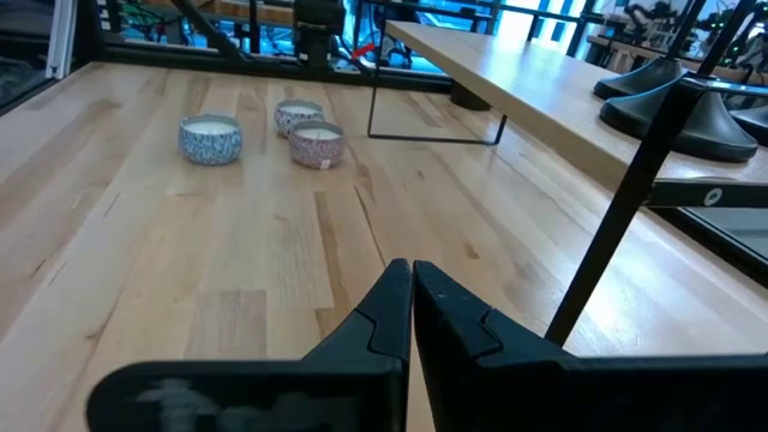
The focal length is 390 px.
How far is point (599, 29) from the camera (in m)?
3.730
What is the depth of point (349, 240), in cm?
32.4
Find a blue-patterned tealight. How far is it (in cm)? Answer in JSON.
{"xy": [209, 131], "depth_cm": 38.3}
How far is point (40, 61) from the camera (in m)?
0.560
